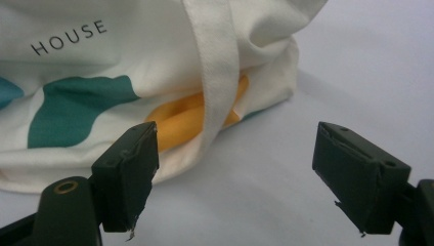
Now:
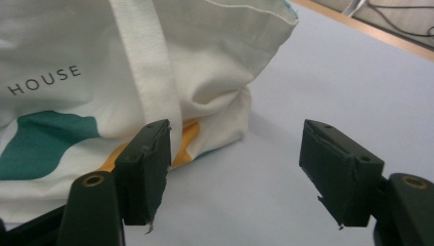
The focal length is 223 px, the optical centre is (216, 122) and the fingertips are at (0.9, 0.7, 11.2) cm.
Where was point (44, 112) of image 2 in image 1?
[70, 78]
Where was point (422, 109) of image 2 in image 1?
out of view
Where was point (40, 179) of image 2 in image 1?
[73, 147]
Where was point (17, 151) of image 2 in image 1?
[46, 120]
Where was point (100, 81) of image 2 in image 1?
[129, 38]
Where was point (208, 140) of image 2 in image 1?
[255, 99]
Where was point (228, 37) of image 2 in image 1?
out of view
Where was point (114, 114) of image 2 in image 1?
[149, 69]
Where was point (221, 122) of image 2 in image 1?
[268, 78]
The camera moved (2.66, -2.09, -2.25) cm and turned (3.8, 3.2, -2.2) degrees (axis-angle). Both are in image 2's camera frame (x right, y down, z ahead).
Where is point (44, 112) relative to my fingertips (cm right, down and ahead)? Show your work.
Same point in image 1: (70, 78)
Lens distortion: small
Without the rotation = (70, 78) rotated by (-3.8, -3.2, 2.2) degrees = (55, 86)
Disparity in y = 86 - 112 = -26 px
Pixels from centre = 86 - 122 = -36 px
Depth = (focal length * move down - pixels from centre * move ahead) / disparity = (223 * (-2.09) - (-36) * (-2.25)) / (-26) = (-466.07 - 81) / (-26) = -547.07 / (-26) = 21.0 cm
Right of the camera ≈ -16.4 cm
Down from the camera ≈ -1.0 cm
Offset = (right, down, depth) - fingertips = (-16.4, -1.0, 21.0) - (0.9, 0.7, 11.2) = (-17.3, -1.7, 9.8) cm
If I closed now, would that point be between the fingertips? no
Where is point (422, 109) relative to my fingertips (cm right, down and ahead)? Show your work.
Same point in image 1: out of view, so can't triangulate
Depth ≈ 24.6 cm
Right of the camera ≈ 22.9 cm
Down from the camera ≈ -1.5 cm
Offset = (right, down, depth) - fingertips = (22.9, -1.5, 24.6) - (0.9, 0.7, 11.2) = (22.0, -2.2, 13.4) cm
If I closed now, would that point be between the fingertips? no
